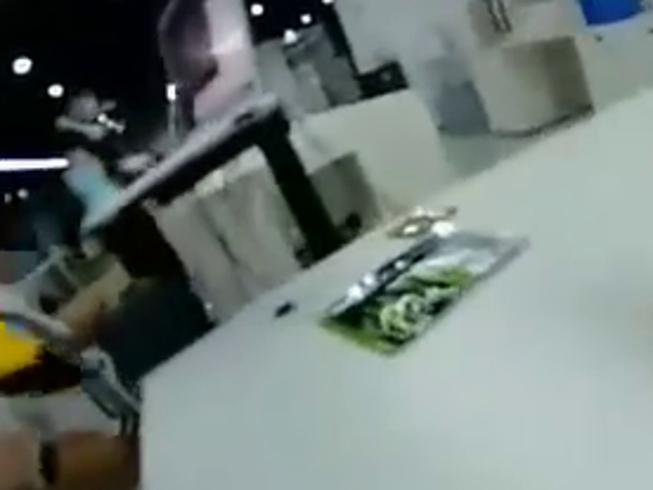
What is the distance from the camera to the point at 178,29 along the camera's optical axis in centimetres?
72.1

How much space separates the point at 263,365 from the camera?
1.279 ft

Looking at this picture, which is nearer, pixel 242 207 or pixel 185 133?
pixel 185 133

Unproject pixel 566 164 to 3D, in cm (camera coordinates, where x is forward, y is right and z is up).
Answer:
(49.2, 25.6, 9.5)

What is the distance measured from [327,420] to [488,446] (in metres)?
0.110

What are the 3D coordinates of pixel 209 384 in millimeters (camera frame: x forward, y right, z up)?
(408, -105, -114)

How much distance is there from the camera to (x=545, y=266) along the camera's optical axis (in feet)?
1.062

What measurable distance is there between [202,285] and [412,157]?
100.2 cm

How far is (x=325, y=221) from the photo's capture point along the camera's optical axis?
0.827 metres

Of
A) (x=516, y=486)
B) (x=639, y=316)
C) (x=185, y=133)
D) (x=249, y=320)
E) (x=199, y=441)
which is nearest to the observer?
(x=516, y=486)

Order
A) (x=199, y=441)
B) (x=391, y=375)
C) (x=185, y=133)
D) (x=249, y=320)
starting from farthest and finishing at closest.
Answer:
(x=185, y=133)
(x=249, y=320)
(x=199, y=441)
(x=391, y=375)

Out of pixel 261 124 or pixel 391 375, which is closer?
pixel 391 375

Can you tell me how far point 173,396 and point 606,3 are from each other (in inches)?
117.14

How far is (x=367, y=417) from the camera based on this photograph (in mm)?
267

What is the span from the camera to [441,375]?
271 mm

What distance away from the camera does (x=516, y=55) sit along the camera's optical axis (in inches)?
126.07

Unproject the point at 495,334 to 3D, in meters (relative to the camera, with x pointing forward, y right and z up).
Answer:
(0.280, 0.100, -0.053)

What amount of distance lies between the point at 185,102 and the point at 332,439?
668mm

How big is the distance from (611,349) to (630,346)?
0.010 meters

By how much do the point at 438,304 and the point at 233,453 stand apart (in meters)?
0.175

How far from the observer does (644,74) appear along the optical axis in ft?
6.973

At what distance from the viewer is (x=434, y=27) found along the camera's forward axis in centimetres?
398.5

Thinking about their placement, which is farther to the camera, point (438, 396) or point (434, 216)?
point (434, 216)
